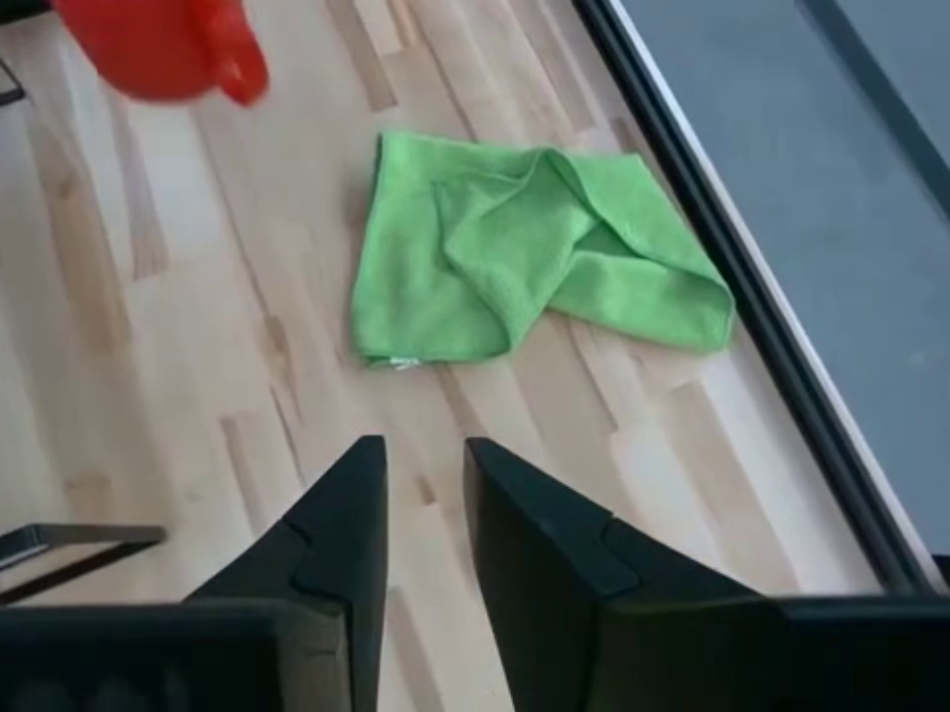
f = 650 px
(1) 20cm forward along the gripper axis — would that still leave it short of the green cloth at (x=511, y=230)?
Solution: Yes
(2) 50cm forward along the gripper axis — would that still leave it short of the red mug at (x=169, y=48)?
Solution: No
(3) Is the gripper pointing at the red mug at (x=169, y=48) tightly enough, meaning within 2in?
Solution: No
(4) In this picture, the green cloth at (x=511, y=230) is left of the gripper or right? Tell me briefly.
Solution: To bring the tool in line with the green cloth at (x=511, y=230), nudge it right.
